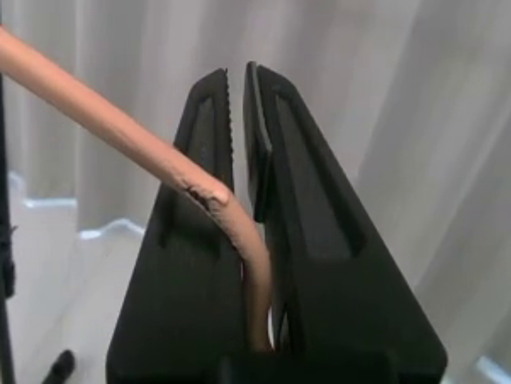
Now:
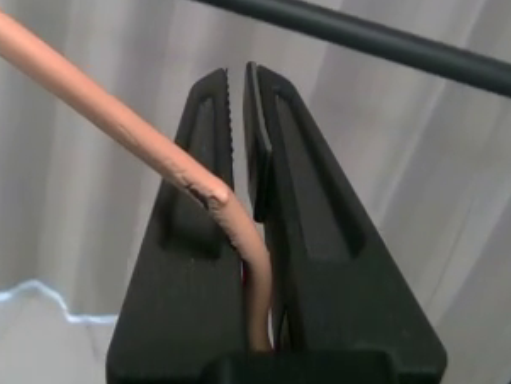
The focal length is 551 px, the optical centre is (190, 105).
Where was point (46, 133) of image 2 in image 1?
[132, 75]
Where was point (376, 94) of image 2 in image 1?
[484, 22]
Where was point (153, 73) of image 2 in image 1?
[241, 10]
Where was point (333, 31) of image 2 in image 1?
out of view
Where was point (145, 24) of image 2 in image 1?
out of view
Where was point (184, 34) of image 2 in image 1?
out of view
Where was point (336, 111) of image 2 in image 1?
[439, 42]
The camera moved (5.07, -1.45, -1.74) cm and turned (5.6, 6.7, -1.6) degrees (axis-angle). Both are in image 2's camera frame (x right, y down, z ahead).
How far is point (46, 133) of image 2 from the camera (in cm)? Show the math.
Match in image 1: (132, 75)
Lens distortion: small
With the camera's turn undone = (132, 75) rotated by (-5.6, -6.7, 1.6) degrees = (66, 126)
Parallax in x = 66 − 46 = 20 px
Pixels from centre = 66 − 190 = -124 px
Depth = (focal length × move right − pixels from centre × move ahead) / parallax = (551 × 5.07 − (-124) × (-1.74)) / 20 = (2793.57 − 215.76) / 20 = 2577.81 / 20 = 128.9 cm
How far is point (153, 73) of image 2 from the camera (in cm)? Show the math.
Match in image 1: (241, 10)
Lens distortion: small
With the camera's turn undone = (241, 10) rotated by (-5.6, -6.7, 1.6) degrees = (178, 66)
Parallax in x = 178 − 153 = 25 px
Pixels from centre = 178 − 190 = -12 px
Depth = (focal length × move right − pixels from centre × move ahead) / parallax = (551 × 5.07 − (-12) × (-1.74)) / 25 = (2793.57 − 20.88) / 25 = 2772.69 / 25 = 110.9 cm
